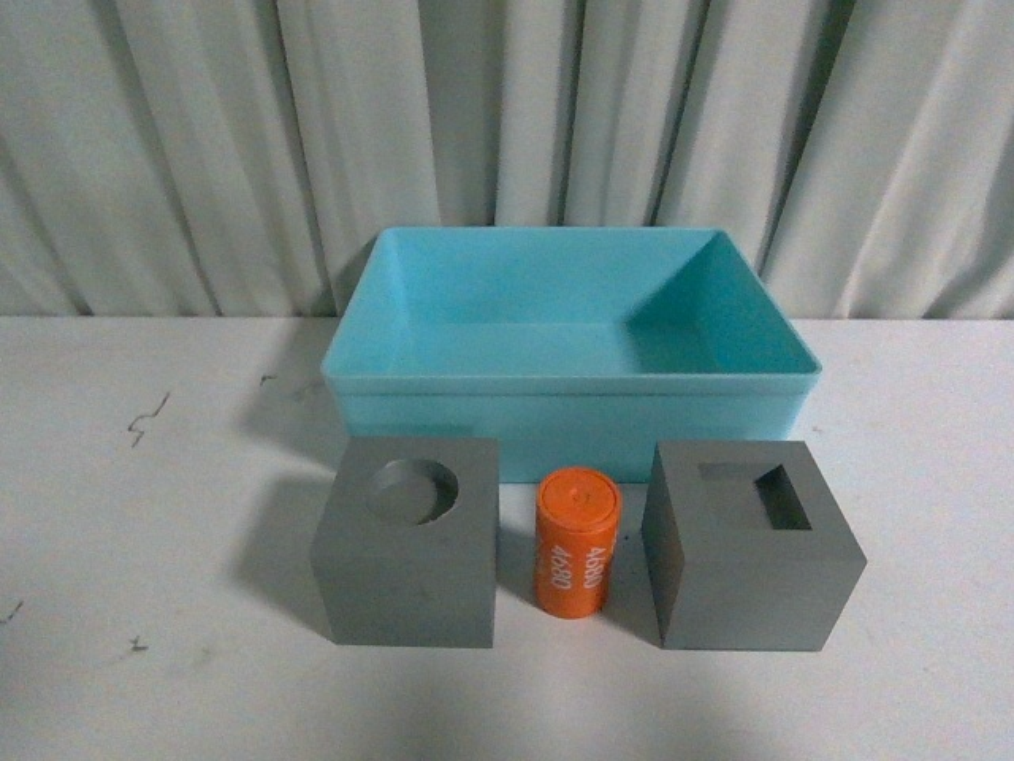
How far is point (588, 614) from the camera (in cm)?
36.5
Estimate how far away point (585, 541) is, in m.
0.332
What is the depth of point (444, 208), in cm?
59.4
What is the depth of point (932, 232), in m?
0.596
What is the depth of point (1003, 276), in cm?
57.5
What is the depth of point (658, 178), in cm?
55.8
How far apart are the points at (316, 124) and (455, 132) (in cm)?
11.4
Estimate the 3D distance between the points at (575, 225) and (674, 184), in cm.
9.5
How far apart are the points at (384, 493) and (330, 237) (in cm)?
31.9
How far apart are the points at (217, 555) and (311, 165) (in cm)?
32.5
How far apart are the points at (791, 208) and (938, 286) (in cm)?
19.1
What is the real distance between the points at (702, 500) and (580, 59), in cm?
36.9
